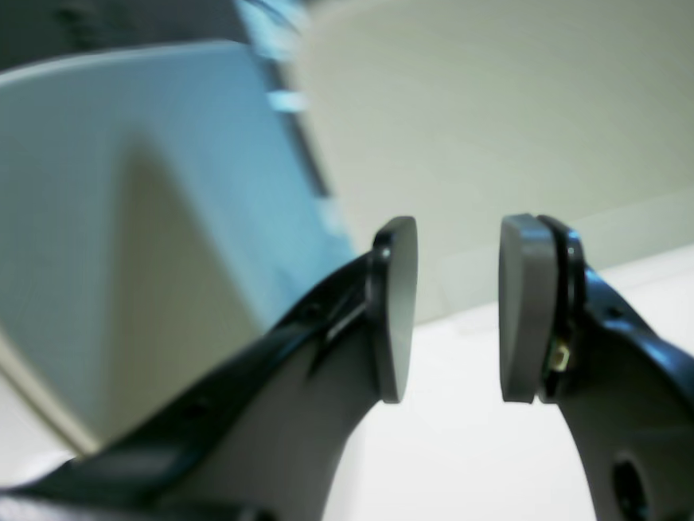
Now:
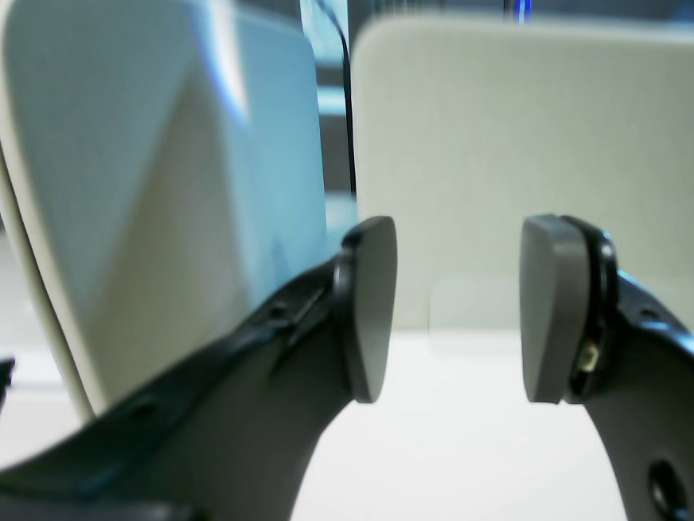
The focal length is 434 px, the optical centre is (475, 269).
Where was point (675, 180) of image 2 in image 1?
[666, 85]
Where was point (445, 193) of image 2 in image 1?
[426, 170]
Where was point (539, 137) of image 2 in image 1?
[507, 83]
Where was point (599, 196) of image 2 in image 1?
[588, 126]
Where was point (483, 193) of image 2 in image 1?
[465, 159]
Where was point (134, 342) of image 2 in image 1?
hidden
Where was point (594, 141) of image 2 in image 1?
[566, 69]
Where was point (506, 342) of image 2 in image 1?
hidden
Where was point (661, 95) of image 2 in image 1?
out of view
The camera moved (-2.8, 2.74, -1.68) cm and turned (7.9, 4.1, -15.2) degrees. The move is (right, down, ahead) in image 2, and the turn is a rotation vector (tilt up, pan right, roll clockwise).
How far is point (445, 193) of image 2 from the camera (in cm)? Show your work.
Same point in image 1: (426, 170)
Lens distortion: small
Without the rotation = (426, 170) rotated by (-7.9, -4.1, 15.2) degrees = (416, 217)
Shift in x = 416 - 445 = -29 px
Pixels from centre = 416 - 475 = -59 px
Depth = (focal length * move right - pixels from centre * move ahead) / shift = (434 * (-2.8) - (-59) * (-1.68)) / (-29) = (-1215.2 - 99.12) / (-29) = -1314.32 / (-29) = 45.3 cm
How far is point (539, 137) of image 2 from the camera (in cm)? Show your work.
Same point in image 1: (507, 83)
Lens distortion: small
Without the rotation = (507, 83) rotated by (-7.9, -4.1, 15.2) degrees = (513, 160)
Shift in x = 513 - 539 = -26 px
Pixels from centre = 513 - 475 = 38 px
Depth = (focal length * move right - pixels from centre * move ahead) / shift = (434 * (-2.8) - 38 * (-1.68)) / (-26) = (-1215.2 - (-63.84)) / (-26) = -1151.36 / (-26) = 44.3 cm
